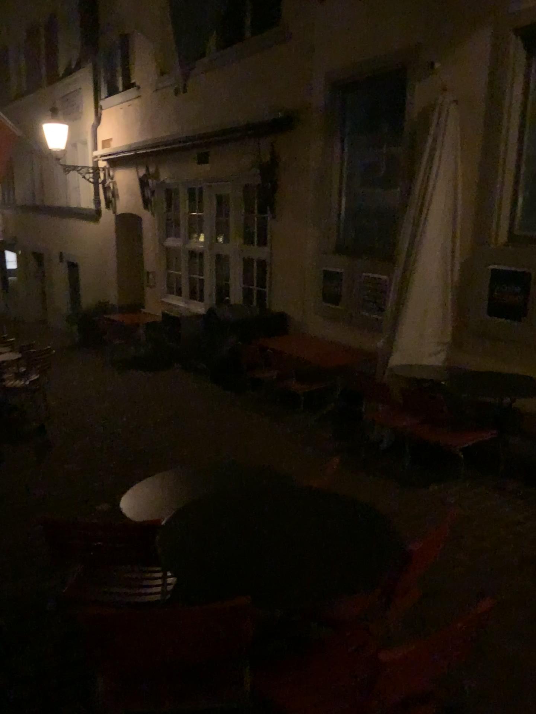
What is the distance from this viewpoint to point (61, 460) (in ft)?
16.1

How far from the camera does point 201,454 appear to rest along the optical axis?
4992 mm

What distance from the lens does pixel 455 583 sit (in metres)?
3.02

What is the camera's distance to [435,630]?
2.59 metres

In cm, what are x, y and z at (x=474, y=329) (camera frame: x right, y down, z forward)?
(170, -16, 489)

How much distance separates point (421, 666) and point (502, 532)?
7.45 ft

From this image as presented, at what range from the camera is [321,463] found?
468 centimetres

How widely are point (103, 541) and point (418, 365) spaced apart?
137 inches

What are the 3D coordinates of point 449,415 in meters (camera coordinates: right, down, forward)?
(1.42, 0.52, 4.63)

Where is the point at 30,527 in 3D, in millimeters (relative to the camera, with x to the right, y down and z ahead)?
(-1430, 1079, 3611)

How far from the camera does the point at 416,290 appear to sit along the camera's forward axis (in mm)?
4941

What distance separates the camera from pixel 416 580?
1.96 m

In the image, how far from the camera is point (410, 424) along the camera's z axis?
4.21 meters

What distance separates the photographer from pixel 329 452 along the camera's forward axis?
491cm
